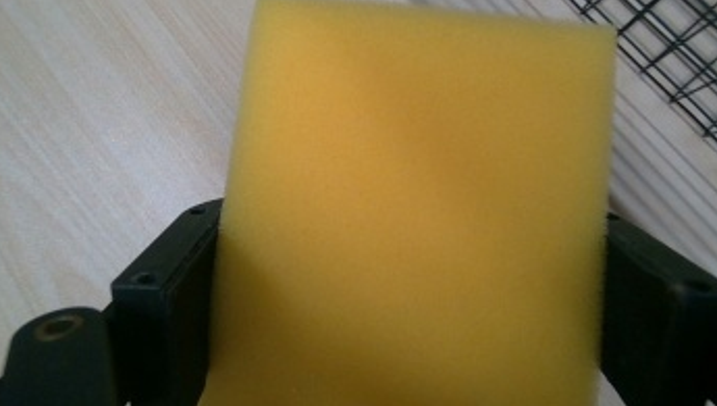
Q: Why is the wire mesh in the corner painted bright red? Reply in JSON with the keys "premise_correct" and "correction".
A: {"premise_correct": false, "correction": "The wire mesh in the corner is black, not bright red."}
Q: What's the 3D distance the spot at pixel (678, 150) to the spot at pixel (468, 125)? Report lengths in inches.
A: 4.3 inches
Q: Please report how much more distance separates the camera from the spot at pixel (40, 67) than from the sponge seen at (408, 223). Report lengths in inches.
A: 3.5 inches
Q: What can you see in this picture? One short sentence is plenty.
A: I can see a yellow foam block, two black gripper jaws, some black wire mesh and a pale wood-grain surface.
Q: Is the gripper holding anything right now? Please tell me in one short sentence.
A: Yes, it appears to be holding a yellow, spongy block between its black jaws.
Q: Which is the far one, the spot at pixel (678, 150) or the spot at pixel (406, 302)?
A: The spot at pixel (678, 150)
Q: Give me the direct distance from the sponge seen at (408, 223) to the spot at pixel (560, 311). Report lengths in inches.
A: 1.1 inches
